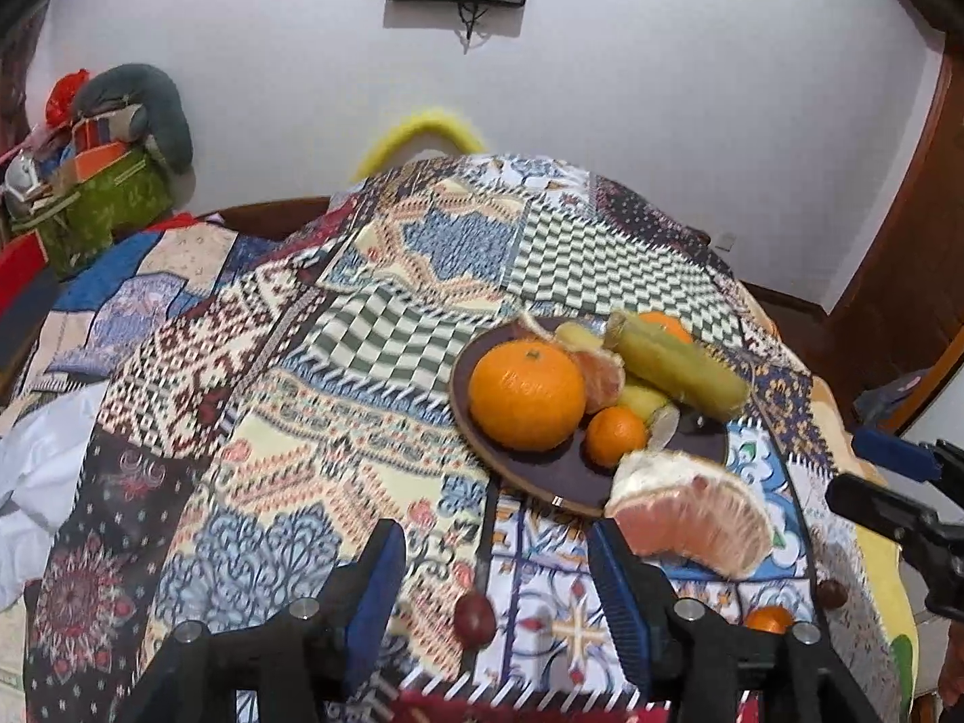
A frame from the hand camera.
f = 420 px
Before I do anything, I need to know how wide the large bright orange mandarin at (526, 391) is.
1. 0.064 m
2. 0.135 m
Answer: 1
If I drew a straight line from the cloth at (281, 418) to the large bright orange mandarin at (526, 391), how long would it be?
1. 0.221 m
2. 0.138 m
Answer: 2
